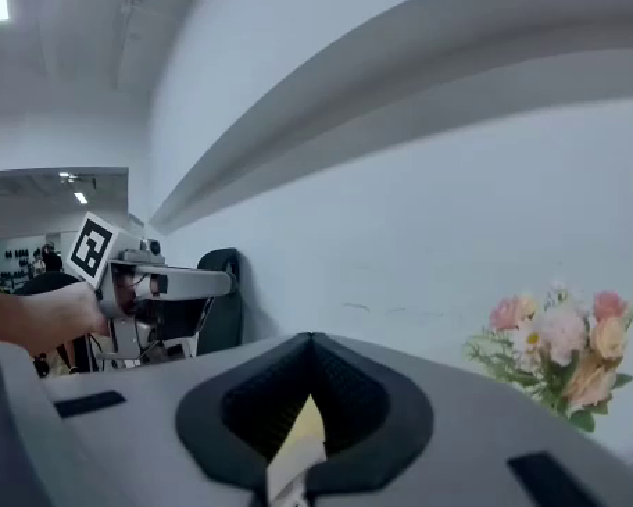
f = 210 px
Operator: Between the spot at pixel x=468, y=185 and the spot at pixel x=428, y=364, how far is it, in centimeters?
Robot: 37.3
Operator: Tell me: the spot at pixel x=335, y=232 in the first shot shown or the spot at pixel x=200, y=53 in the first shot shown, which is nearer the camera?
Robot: spot at pixel x=335, y=232 in the first shot shown
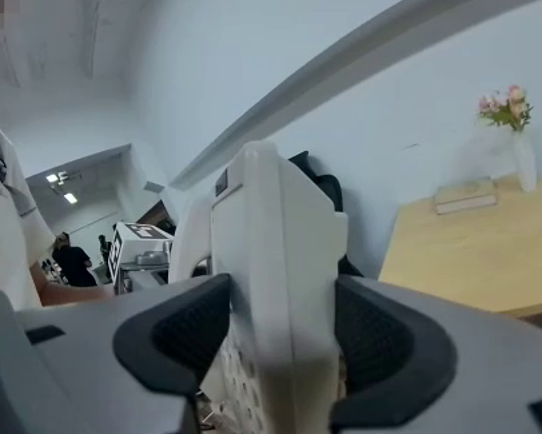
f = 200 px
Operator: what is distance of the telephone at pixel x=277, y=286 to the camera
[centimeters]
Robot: 8.2
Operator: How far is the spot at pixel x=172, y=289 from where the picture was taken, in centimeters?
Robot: 8.0
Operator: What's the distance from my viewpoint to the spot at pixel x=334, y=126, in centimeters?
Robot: 90.4
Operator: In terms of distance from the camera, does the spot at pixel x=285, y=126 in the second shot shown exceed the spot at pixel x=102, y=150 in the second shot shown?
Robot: nope
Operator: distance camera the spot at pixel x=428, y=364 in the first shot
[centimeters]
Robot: 7.3
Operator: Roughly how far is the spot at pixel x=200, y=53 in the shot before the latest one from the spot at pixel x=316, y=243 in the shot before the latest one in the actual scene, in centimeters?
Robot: 105.7
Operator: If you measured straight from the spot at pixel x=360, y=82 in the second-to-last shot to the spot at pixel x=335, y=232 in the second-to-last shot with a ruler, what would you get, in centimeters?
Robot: 36.3
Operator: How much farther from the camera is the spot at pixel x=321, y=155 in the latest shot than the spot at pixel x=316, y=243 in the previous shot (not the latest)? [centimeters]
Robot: 46.1
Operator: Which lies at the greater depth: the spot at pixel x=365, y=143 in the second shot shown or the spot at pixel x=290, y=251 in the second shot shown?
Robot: spot at pixel x=365, y=143 in the second shot shown
